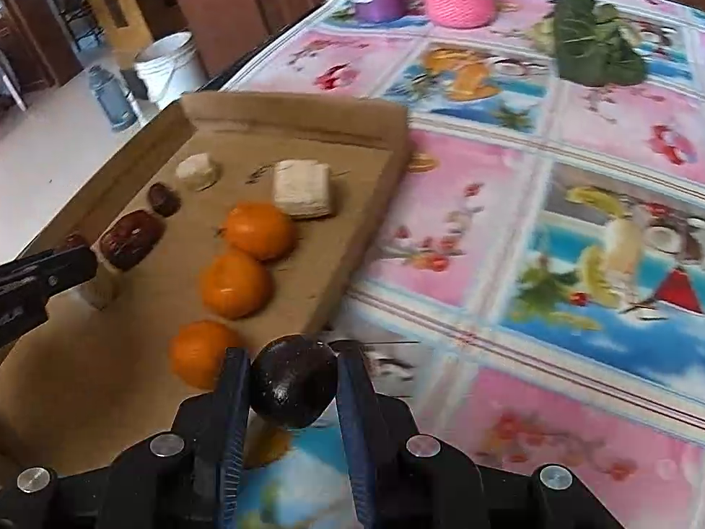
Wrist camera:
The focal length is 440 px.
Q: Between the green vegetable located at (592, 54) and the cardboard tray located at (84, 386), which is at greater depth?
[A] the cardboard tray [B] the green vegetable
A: B
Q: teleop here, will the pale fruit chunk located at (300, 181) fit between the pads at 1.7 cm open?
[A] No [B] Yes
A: A
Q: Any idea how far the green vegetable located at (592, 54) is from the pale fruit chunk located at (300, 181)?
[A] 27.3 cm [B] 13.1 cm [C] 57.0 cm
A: A
